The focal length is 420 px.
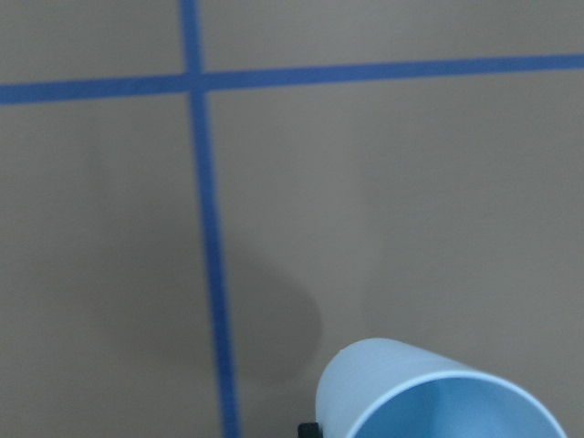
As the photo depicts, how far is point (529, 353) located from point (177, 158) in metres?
0.250

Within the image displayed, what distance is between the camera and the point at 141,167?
219 mm

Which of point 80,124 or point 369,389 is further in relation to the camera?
point 80,124

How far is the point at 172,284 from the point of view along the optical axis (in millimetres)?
223

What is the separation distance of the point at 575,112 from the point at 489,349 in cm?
16.6

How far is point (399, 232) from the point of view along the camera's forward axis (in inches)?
9.90

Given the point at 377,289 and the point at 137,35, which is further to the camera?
the point at 377,289

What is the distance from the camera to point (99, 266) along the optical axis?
215 mm

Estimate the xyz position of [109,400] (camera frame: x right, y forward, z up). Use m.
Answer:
(-0.093, 0.216, -0.091)

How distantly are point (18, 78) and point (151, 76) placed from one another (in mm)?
62

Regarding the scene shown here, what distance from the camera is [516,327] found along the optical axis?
0.887 ft

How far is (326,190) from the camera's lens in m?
0.241

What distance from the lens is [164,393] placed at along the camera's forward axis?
222mm

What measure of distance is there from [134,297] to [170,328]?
2.4 cm

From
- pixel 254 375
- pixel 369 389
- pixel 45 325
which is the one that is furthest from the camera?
pixel 254 375

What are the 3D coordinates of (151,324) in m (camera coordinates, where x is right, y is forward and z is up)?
(-0.073, 0.220, -0.054)

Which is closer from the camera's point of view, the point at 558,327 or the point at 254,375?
the point at 254,375

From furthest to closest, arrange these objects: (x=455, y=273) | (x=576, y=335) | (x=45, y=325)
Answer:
(x=576, y=335) → (x=455, y=273) → (x=45, y=325)

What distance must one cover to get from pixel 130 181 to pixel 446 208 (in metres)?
0.183

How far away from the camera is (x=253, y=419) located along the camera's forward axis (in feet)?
0.762

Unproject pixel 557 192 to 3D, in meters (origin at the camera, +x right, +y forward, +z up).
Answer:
(0.174, 0.277, 0.018)

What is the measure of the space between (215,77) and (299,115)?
0.050 meters

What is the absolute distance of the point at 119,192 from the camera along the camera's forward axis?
0.217m
